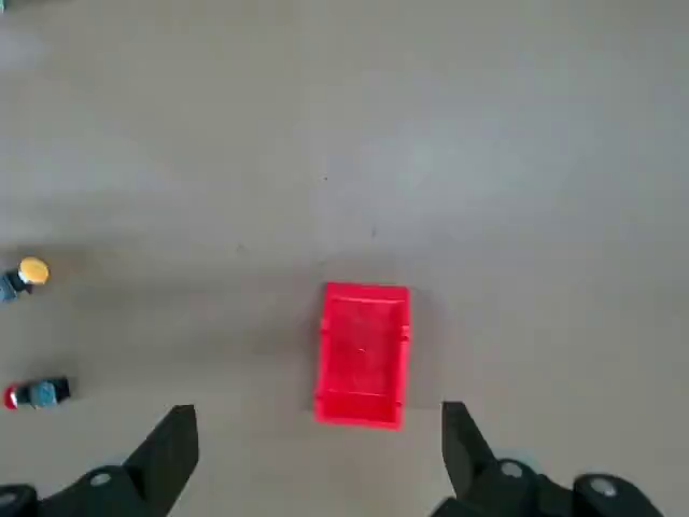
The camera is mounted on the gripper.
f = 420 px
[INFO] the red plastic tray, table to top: 0.08 m
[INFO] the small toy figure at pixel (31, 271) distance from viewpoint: 0.58 m
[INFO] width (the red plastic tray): 0.11 m
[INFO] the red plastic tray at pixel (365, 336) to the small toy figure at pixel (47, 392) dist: 0.48 m
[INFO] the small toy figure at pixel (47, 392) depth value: 0.61 m
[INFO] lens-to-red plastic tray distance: 0.59 m
